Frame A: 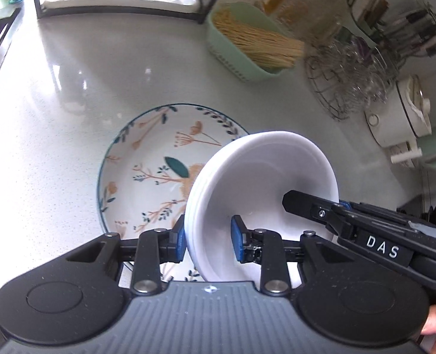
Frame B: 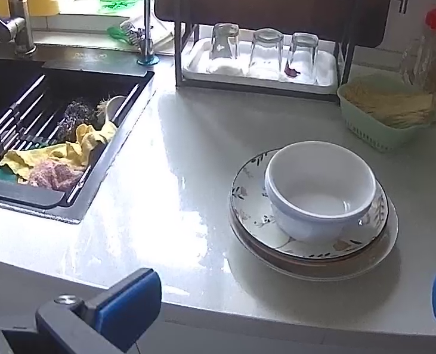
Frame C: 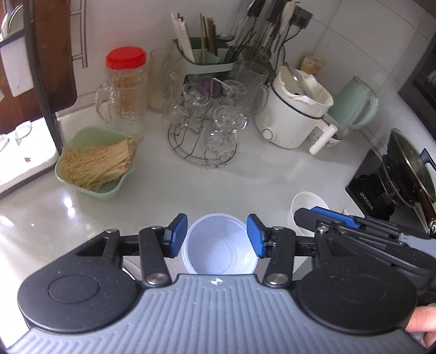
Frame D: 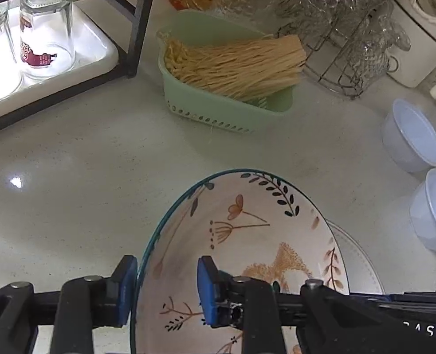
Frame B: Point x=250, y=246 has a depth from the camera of 47.5cm.
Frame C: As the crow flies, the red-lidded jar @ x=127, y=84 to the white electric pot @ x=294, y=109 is 38.1cm.
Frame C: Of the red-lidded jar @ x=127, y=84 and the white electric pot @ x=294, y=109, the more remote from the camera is the white electric pot.
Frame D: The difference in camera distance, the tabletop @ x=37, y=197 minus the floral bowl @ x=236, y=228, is 4.2cm.
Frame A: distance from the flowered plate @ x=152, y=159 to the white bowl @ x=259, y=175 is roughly 11.8cm
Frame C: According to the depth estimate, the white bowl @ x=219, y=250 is 34.7cm from the camera.
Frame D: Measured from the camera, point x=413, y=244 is 37.9cm away.
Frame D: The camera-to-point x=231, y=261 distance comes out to 20.1cm.
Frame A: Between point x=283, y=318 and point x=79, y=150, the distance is 24.9cm.
